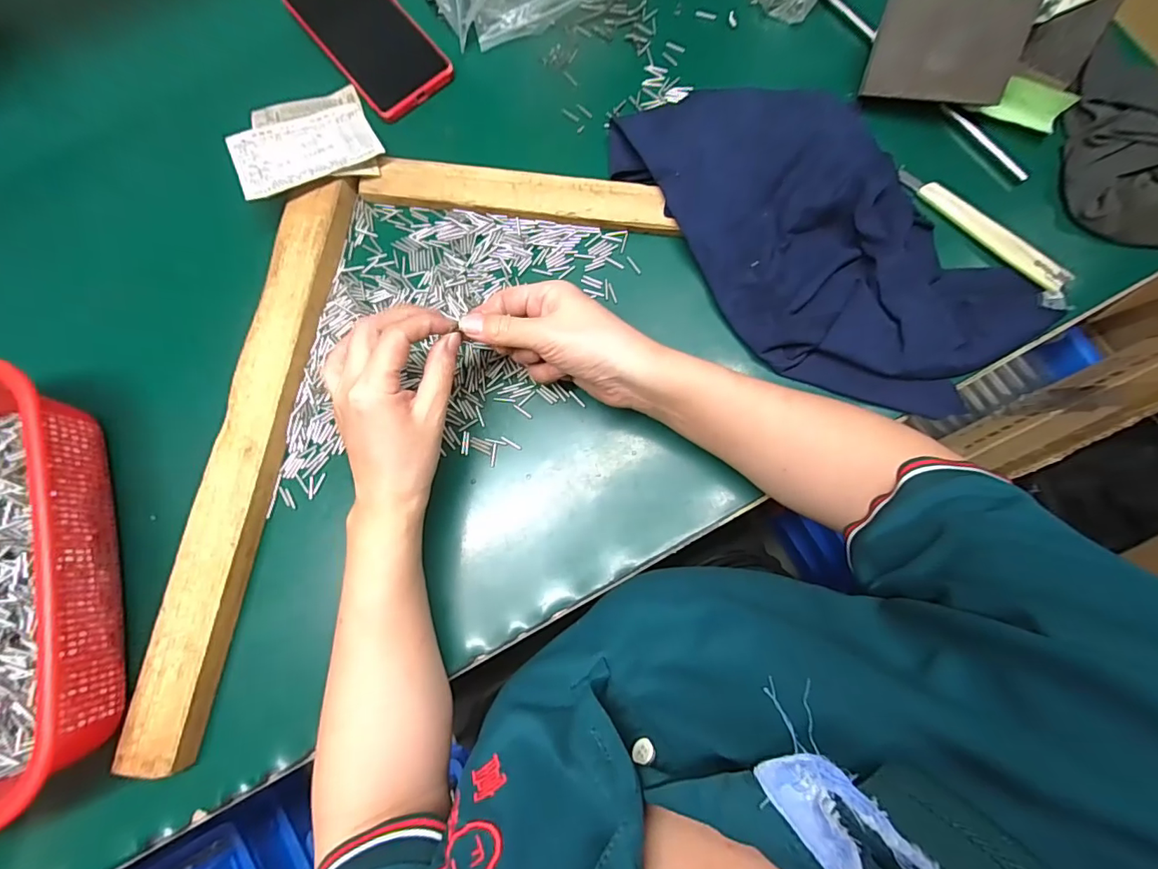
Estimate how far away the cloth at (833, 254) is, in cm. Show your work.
Edge pixels: (652, 109), (961, 413)
Physical size ≈ 33.4 cm
Size in the image = sqrt((961 - 652)^2 + (413 - 109)^2) = 433 px
Focal length ≈ 500 px
Depth = focal length * physical size / size in the image = 500 * 33.4 / 433 = 38.6 cm
